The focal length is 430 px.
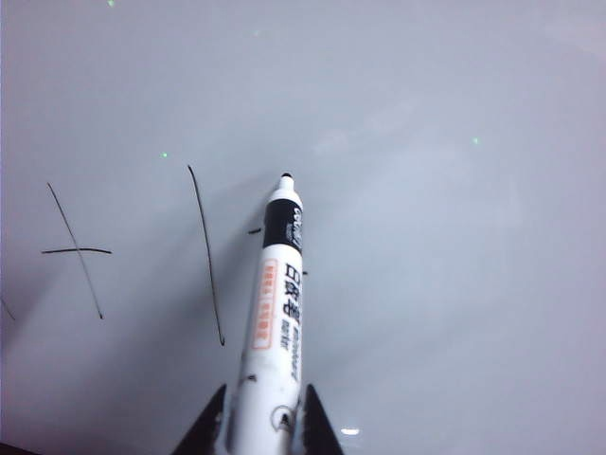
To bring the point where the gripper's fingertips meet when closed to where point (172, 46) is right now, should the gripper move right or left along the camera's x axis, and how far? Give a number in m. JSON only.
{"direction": "left", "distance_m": 0.050}

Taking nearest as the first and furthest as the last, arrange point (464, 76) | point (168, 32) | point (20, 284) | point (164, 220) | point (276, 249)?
1. point (276, 249)
2. point (464, 76)
3. point (168, 32)
4. point (164, 220)
5. point (20, 284)

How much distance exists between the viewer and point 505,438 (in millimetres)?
246

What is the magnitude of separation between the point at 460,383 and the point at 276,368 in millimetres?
170

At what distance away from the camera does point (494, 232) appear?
18.4 centimetres

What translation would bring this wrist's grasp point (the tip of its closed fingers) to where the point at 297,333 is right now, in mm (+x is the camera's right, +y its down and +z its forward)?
(6, -9, 19)

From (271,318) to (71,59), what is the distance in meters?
0.174

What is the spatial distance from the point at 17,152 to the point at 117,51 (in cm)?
10.4

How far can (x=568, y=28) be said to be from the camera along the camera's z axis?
141 millimetres

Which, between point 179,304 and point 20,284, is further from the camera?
point 20,284

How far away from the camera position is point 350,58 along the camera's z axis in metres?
0.166

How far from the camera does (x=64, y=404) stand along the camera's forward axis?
40.4cm

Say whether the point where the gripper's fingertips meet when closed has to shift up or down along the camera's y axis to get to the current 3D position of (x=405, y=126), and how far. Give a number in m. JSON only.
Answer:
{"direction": "up", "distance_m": 0.077}

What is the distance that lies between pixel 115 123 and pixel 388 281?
0.519 ft

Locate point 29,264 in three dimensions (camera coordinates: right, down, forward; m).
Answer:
(-0.196, 0.027, 0.304)

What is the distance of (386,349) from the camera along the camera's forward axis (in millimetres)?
238

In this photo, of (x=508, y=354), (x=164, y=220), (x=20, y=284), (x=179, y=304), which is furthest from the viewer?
(x=20, y=284)

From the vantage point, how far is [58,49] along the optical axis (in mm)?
206

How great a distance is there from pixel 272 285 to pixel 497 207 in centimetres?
10.8

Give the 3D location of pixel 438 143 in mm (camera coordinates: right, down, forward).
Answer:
(52, -33, 172)

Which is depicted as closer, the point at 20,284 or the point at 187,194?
the point at 187,194

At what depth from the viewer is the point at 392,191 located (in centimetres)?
18.9

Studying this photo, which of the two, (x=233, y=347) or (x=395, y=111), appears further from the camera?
(x=233, y=347)

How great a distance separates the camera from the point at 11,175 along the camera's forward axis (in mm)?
262

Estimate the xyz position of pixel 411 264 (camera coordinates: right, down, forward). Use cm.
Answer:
(4.9, 1.9, 20.6)

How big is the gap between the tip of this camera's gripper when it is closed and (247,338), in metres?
0.018

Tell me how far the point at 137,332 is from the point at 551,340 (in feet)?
0.841
